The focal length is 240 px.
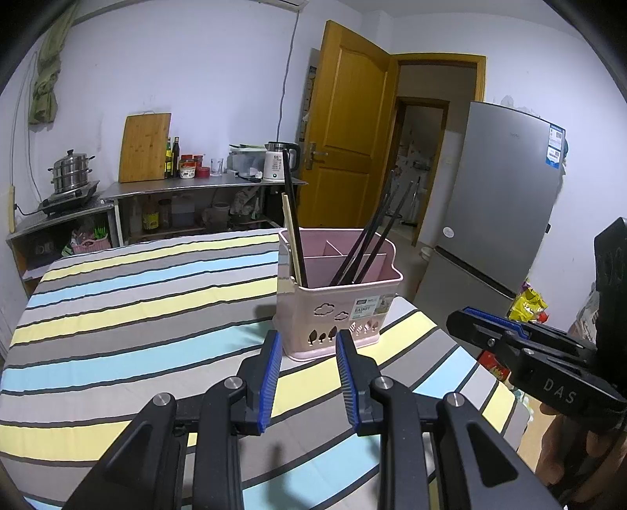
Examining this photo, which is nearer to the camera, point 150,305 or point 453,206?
point 150,305

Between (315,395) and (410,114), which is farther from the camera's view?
(410,114)

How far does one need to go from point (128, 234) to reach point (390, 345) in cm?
151.5

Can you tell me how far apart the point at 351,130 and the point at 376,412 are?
72.64 inches

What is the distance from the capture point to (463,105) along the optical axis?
1.877 metres

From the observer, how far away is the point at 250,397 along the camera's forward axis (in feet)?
0.237

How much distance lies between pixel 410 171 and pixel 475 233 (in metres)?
3.174

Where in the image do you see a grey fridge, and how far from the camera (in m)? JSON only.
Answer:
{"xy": [498, 196], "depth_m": 0.752}

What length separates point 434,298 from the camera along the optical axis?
113.4 cm

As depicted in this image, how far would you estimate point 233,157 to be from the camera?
142.3cm

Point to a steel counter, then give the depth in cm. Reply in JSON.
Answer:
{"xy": [204, 184], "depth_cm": 110.2}

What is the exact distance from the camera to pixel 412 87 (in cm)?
231.7

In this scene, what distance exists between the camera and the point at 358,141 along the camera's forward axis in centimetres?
161.1

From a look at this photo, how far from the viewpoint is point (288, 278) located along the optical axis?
0.276m

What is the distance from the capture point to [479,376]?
291mm

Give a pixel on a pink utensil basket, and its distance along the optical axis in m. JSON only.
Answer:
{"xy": [337, 310], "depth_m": 0.277}

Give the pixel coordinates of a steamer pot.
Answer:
[73,173]

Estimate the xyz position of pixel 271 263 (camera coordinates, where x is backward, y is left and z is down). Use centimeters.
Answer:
(-50.7, 8.4, -2.3)

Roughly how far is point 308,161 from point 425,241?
2122mm

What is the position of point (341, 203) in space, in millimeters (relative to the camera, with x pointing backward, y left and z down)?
(-1830, -244, -556)

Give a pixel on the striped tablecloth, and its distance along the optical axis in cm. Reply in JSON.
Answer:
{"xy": [129, 314], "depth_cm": 29.7}

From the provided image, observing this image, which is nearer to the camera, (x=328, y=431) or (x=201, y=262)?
(x=328, y=431)
